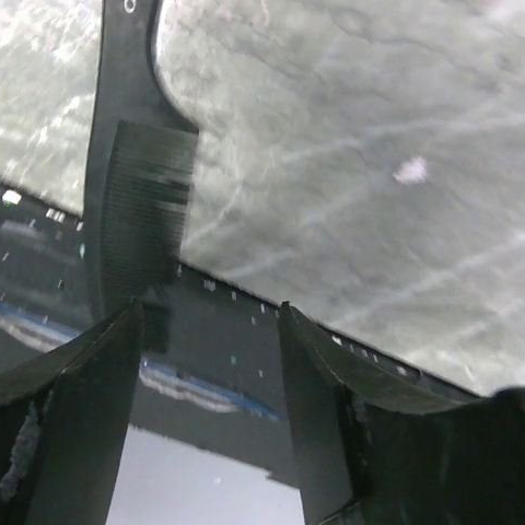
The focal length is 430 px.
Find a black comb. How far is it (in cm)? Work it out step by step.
Pixel: (142, 150)
Opposite edges: (88, 156), (193, 166)
Size in pixels = √((193 − 88)² + (166 − 156)²) = 105 px
Actual size ≈ 3.5 cm
Depth = focal length × actual size / size in pixels = 430 × 3.5 / 105 = 14.3 cm
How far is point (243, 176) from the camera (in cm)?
14.3
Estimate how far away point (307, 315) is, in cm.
18.0
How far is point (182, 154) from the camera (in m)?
0.14
